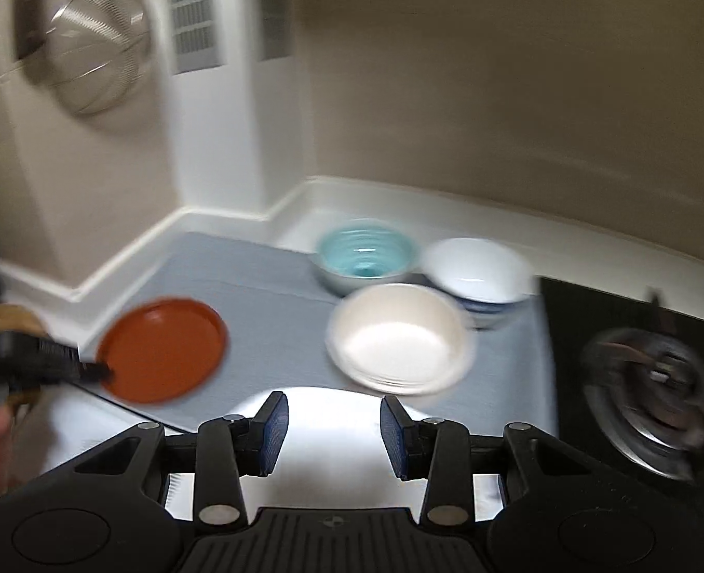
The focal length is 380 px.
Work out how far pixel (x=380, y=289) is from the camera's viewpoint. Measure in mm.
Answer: ~371 millimeters
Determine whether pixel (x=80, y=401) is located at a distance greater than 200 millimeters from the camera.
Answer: yes
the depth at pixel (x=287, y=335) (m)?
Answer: ~0.400 meters
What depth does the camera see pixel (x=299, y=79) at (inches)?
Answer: ~20.3 inches
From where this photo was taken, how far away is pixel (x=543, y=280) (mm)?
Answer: ~475 millimeters
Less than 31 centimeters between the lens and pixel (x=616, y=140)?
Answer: no
